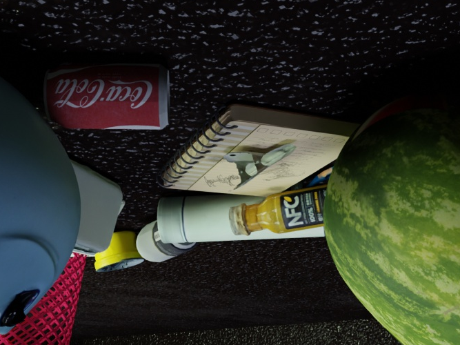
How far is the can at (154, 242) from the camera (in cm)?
99.4
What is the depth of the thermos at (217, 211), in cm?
87.4
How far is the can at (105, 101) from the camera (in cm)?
52.0
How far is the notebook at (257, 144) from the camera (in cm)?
71.3
